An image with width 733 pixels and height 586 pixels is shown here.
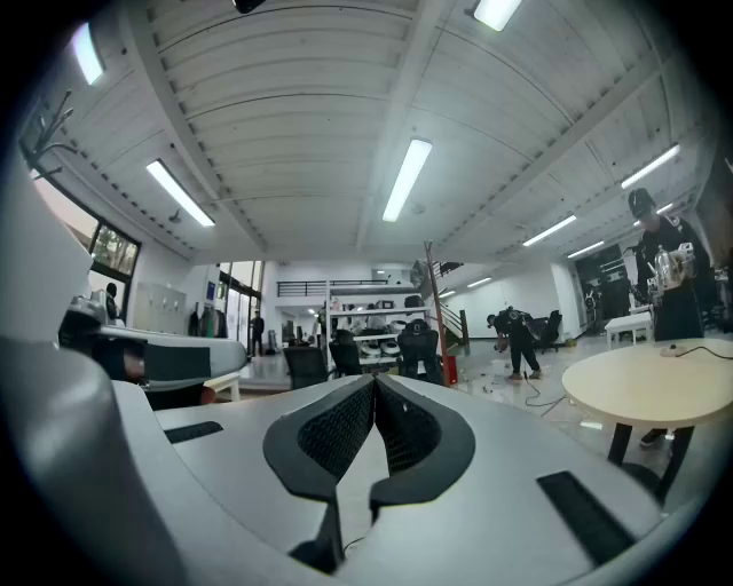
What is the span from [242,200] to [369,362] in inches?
112.26

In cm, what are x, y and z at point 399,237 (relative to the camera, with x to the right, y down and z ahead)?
(47.6, -105.6, 316.6)

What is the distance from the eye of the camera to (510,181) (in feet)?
5.452

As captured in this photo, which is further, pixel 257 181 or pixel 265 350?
pixel 265 350

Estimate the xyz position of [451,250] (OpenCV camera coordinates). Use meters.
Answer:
(1.763, -0.981, 3.672)

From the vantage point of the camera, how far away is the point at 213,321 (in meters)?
2.961

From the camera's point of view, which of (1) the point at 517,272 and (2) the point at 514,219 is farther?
(1) the point at 517,272

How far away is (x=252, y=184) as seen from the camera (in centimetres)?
159.1

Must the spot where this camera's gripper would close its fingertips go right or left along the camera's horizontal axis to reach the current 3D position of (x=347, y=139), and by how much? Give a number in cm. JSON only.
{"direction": "left", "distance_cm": 23.4}

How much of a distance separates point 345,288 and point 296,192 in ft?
5.171

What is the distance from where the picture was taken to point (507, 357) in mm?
3204

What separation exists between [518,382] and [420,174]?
3.191m

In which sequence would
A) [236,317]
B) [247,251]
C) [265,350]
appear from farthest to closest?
[265,350], [236,317], [247,251]

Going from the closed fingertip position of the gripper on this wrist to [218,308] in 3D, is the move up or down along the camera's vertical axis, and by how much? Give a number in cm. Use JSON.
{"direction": "down", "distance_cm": 38.3}

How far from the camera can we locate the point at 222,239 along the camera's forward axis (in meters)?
2.498

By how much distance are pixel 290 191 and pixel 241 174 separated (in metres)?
0.611

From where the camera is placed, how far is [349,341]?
5.659 ft

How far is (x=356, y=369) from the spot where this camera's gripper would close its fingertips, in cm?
174.0

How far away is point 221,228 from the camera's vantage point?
2.200m

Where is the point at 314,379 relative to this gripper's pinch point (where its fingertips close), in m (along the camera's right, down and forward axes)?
(-0.645, 0.891, 1.620)

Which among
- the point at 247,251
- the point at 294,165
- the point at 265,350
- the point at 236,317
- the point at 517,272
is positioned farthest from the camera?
the point at 265,350

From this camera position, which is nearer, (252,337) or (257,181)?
(257,181)

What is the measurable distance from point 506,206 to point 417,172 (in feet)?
6.265

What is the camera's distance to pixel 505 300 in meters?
4.452

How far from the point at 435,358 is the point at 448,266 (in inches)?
198.77

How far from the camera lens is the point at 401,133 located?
122.6 cm

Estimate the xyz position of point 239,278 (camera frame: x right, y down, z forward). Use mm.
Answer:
(-4619, -504, 5093)
